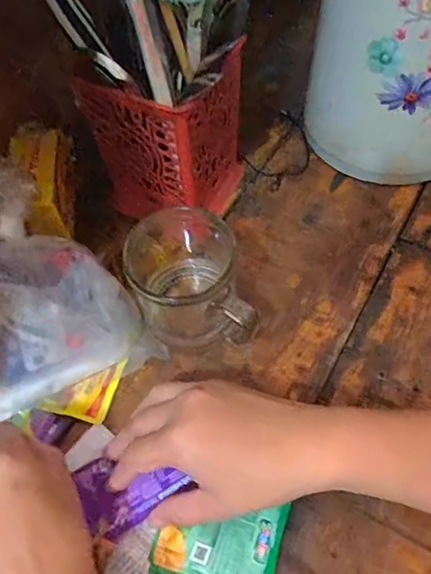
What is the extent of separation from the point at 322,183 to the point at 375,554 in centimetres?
30.2

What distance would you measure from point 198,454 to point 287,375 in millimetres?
115

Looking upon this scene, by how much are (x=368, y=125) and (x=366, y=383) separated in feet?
0.683

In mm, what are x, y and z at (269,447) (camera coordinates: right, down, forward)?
(29, 88, 271)

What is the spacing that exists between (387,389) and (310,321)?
0.074m

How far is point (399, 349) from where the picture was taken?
371 millimetres

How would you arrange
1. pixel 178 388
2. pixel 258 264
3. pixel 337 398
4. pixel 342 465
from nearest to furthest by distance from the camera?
pixel 342 465 → pixel 178 388 → pixel 337 398 → pixel 258 264

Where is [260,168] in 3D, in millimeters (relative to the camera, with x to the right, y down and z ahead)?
(43, -116, 476)

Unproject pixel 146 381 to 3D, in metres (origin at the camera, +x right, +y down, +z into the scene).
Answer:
(-0.052, 0.071, 0.369)

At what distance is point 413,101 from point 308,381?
22.6cm

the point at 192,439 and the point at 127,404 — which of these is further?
the point at 127,404

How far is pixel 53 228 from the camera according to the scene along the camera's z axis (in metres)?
0.408

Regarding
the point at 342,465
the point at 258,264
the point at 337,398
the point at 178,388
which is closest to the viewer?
the point at 342,465

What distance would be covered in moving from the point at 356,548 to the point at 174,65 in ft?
1.098

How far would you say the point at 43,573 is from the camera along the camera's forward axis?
9.38 inches

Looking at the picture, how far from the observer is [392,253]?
1.364ft

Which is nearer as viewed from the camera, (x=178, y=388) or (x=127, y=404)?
(x=178, y=388)

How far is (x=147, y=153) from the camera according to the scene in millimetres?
371

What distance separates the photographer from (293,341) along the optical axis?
1.245 feet

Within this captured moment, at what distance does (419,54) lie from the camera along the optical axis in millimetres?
339

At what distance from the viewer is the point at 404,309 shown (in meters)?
0.388

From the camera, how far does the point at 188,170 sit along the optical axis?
37.0 cm

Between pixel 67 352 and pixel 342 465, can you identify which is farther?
pixel 67 352
